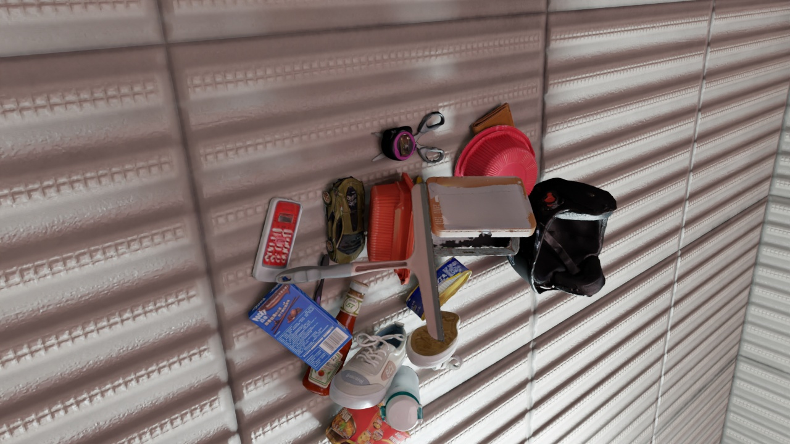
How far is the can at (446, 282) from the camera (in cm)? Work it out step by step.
Edge pixels: (411, 310), (464, 265)
Real span parallel to the image plane ≈ 13.8 cm
Span in pixels = √((464 − 411)² + (310 − 265)²) = 70 px
Focal length ≈ 570 px
Distance = focal length × real span ÷ span in pixels = 570 × 13.8 ÷ 70 = 112.4 cm
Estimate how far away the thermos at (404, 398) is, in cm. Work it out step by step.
Edge pixels: (402, 365), (402, 431)
Real span parallel to the image plane ≈ 12.2 cm
Span in pixels = 431 − 365 = 66 px
Distance = focal length × real span ÷ span in pixels = 570 × 12.2 ÷ 66 = 105.4 cm
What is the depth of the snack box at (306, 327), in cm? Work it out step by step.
Edge pixels: (265, 295), (334, 354)
Real span parallel to the image plane ≈ 14.9 cm
Span in pixels = √((334 − 265)² + (354 − 295)²) = 91 px
Distance = focal length × real span ÷ span in pixels = 570 × 14.9 ÷ 91 = 93.3 cm
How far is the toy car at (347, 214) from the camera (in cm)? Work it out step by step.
Edge pixels: (343, 177), (349, 262)
Real span parallel to the image plane ≈ 14.5 cm
Span in pixels = √((349 − 343)² + (262 − 177)²) = 85 px
Distance = focal length × real span ÷ span in pixels = 570 × 14.5 ÷ 85 = 97.2 cm
